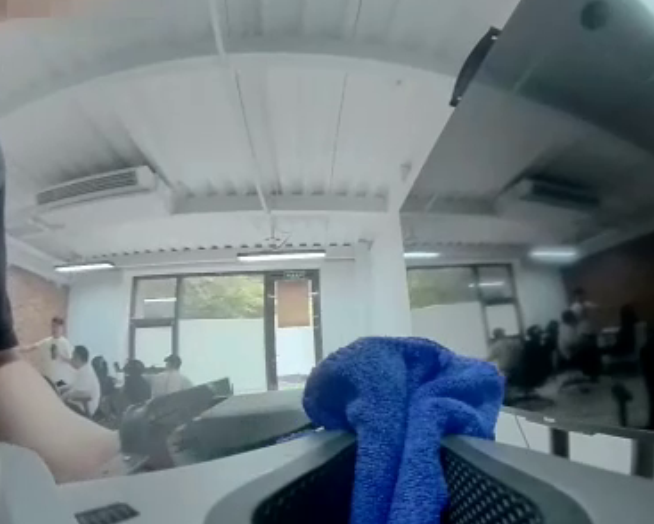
[INFO] depth at the spot at pixel (189, 191) (feet): 10.6
[INFO] 3D distance between the spot at pixel (494, 122) and the spot at pixel (278, 168) (feet): 8.9
[INFO] measured depth of the spot at pixel (494, 122) (feet): 1.4
[INFO] which farther the spot at pixel (278, 168) vs the spot at pixel (407, 437): spot at pixel (278, 168)
[INFO] the spot at pixel (284, 359)/the spot at pixel (334, 113) farther from lens: spot at pixel (284, 359)
